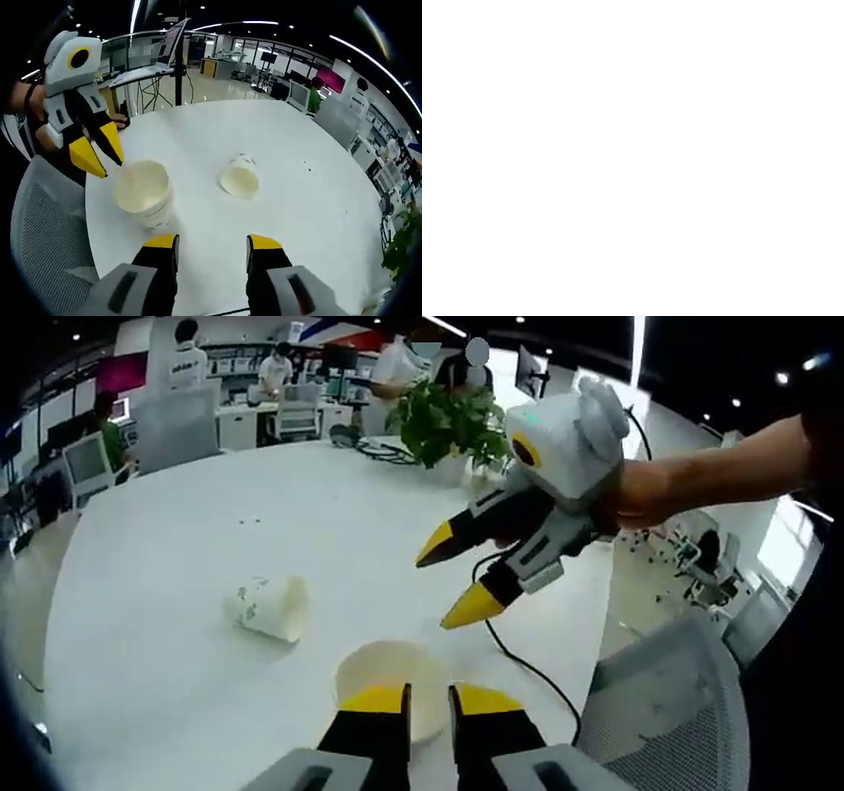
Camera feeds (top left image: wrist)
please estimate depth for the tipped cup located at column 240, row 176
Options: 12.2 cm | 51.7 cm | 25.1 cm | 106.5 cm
25.1 cm
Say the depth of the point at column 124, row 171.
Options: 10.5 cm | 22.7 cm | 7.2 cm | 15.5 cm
15.5 cm
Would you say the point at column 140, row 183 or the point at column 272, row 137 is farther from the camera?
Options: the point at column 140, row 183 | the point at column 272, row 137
the point at column 272, row 137
